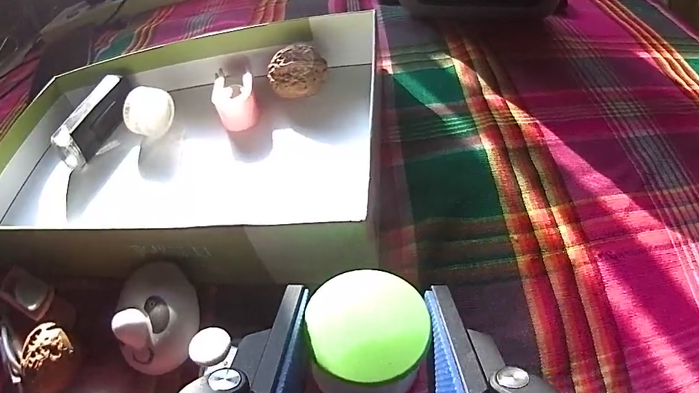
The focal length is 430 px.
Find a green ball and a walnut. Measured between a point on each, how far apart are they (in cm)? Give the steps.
Green ball: at (367, 321), depth ≈ 10.7 cm
Walnut: at (298, 69), depth ≈ 21.2 cm
Offset across the image ≈ 10.2 cm
Depth offset = 21.2 - 10.7 = 10.5 cm
Total distance = √(offset across the image² + depth offset²) = √(10.2² + 10.5²) = 14.6 cm
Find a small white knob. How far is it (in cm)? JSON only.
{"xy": [210, 347], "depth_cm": 10.7}
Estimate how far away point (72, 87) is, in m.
0.255
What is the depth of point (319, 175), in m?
0.188
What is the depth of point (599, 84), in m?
0.211
